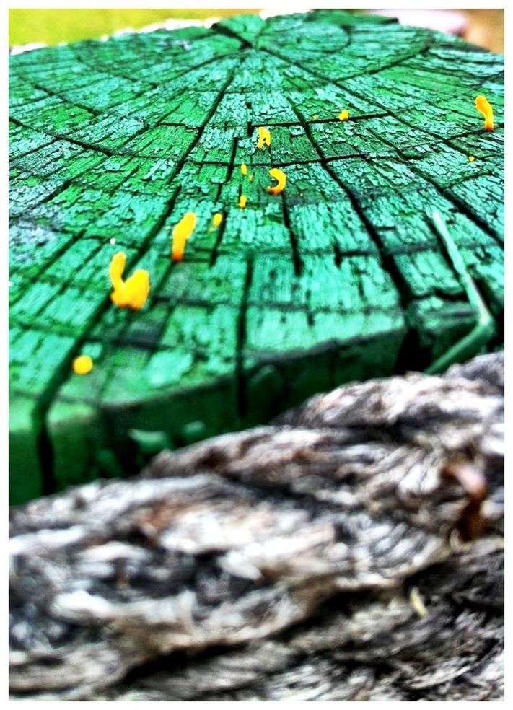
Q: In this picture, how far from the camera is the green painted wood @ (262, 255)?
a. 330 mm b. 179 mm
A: b
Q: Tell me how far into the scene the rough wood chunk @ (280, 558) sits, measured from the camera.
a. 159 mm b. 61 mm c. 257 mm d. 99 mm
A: a
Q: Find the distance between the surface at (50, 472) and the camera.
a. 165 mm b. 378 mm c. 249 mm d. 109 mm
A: a
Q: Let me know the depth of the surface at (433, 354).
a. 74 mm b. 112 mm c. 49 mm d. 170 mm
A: d
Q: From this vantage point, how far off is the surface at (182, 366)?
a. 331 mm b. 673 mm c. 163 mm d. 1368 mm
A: c
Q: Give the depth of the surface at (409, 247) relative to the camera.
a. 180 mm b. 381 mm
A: a
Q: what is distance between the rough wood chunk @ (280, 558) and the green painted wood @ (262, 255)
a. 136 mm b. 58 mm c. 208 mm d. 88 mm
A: b
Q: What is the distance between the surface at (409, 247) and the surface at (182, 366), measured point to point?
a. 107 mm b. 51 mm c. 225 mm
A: b
